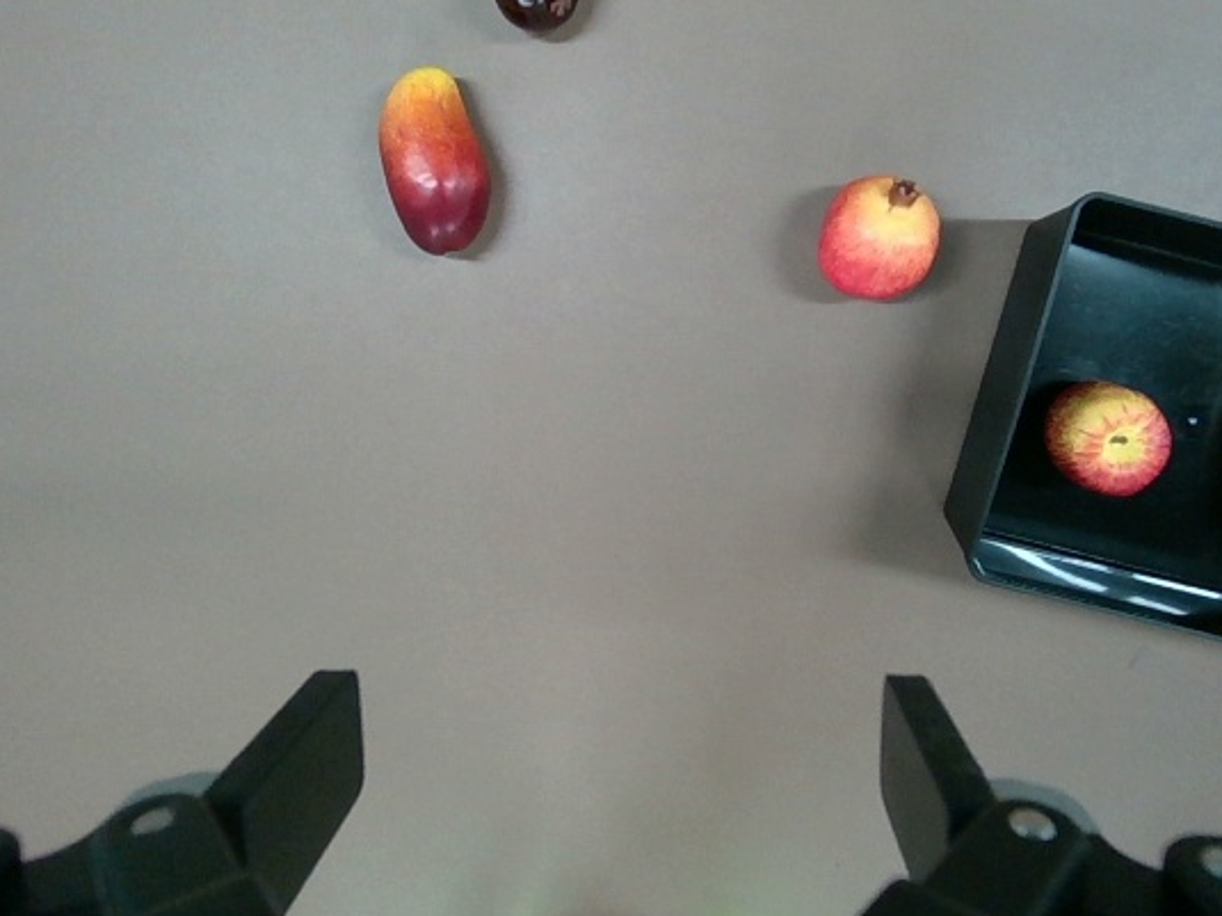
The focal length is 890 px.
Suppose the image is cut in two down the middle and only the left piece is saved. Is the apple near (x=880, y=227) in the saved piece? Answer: No.
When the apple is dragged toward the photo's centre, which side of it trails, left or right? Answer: Right.
